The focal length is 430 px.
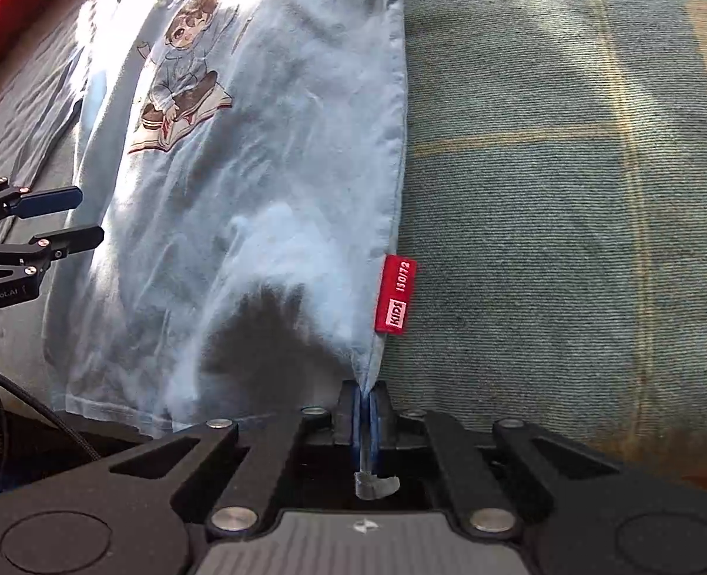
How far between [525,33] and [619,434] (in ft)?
0.656

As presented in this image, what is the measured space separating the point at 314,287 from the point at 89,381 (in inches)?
10.13

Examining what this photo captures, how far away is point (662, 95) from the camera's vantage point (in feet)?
0.505

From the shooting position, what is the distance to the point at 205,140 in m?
0.267

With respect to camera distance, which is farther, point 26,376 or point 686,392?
point 26,376

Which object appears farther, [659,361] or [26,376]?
[26,376]

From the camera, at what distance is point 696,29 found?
143 mm

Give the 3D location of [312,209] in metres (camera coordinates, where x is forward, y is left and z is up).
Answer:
(0.219, 0.021, 0.039)

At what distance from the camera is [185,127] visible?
27.9 centimetres

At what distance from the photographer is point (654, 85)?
0.511 ft

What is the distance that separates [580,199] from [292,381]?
0.155m

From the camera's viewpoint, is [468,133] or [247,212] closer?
[468,133]

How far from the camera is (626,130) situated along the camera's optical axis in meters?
0.163

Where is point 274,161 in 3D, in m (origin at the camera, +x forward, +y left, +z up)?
(0.240, 0.045, 0.072)

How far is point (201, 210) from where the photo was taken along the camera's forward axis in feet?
0.859

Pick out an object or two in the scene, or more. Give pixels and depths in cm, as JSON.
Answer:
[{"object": "grey-green blanket", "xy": [586, 181], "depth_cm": 17.0}, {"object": "shirt", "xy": [261, 181], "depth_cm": 24.3}]

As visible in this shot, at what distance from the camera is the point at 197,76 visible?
11.15 inches
